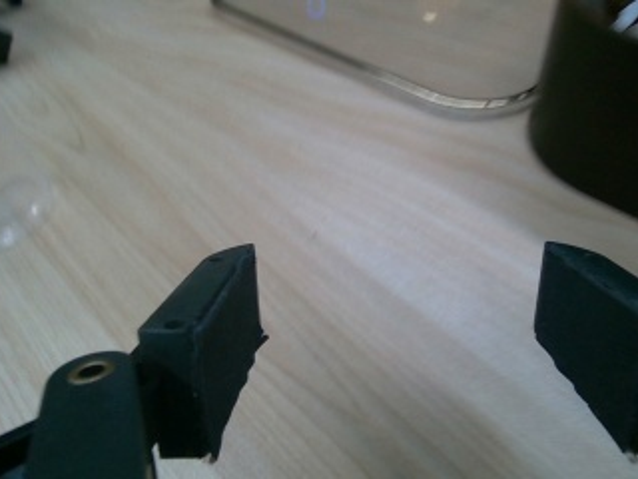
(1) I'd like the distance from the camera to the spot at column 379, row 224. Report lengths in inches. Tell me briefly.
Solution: Somewhere near 6.6in.
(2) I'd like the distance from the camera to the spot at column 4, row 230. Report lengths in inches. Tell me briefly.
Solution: Somewhere near 7.9in.
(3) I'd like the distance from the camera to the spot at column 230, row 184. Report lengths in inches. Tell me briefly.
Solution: Somewhere near 7.7in.
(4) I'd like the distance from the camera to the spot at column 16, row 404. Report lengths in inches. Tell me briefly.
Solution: Somewhere near 5.9in.
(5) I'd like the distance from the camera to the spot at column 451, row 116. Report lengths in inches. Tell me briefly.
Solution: Somewhere near 7.8in.
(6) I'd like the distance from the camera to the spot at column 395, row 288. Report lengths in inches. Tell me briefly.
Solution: Somewhere near 5.9in.
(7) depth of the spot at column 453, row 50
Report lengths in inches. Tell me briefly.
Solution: About 9.1in.
